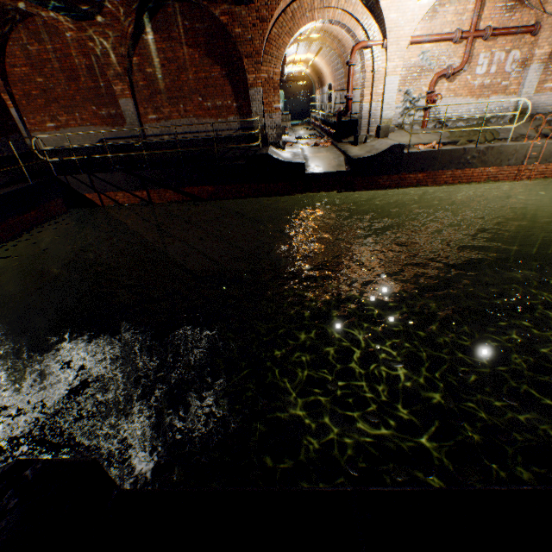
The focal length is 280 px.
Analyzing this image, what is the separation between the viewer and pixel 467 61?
32.1ft

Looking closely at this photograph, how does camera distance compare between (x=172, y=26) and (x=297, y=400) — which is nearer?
(x=297, y=400)

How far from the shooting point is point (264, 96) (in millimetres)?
10469

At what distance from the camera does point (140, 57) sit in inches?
394

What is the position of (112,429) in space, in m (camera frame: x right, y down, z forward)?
(-4.33, 4.08, 7.32)

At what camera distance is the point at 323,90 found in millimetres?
24797

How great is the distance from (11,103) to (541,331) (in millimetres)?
20871

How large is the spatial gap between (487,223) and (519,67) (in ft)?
18.2

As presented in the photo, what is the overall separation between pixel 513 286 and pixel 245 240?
1062 cm

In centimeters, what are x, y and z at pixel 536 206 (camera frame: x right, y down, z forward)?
(972, -260, 1032)

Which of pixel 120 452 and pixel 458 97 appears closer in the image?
pixel 120 452

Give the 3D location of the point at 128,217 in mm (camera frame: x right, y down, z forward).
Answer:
(-5798, -2296, 10883)

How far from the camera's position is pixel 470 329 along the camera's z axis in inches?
372

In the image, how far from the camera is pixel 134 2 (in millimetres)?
8406

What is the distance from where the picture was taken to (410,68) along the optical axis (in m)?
10.0

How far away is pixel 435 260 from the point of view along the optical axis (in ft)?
37.6

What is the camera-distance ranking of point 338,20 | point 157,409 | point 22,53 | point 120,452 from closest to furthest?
point 120,452, point 157,409, point 338,20, point 22,53

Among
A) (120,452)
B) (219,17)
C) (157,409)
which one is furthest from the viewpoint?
(219,17)

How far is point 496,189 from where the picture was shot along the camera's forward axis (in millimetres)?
10023

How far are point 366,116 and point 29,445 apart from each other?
14802mm

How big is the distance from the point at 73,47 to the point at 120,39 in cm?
217

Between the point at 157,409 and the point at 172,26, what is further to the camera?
the point at 172,26

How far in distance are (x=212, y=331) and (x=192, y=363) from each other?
1388 millimetres
